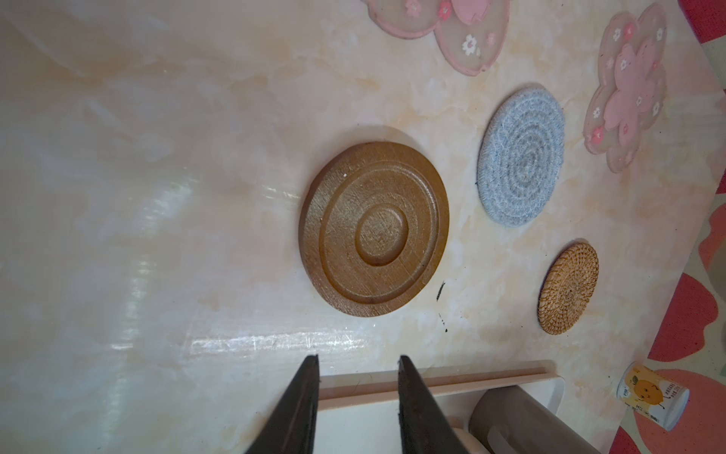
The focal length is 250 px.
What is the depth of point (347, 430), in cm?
20.0
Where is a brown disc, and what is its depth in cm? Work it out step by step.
Position in the image: (374, 218)
Endpoints: (373, 142), (373, 316)
Size in pixels = 316 − 142 = 174 px
True size ≈ 10.8 cm
Distance from the camera = focal length × true size / size in pixels = 250 × 10.8 / 174 = 15.5 cm
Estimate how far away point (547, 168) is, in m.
0.230
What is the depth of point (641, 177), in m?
0.326
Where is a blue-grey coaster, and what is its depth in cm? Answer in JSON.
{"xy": [523, 145], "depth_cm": 21.1}
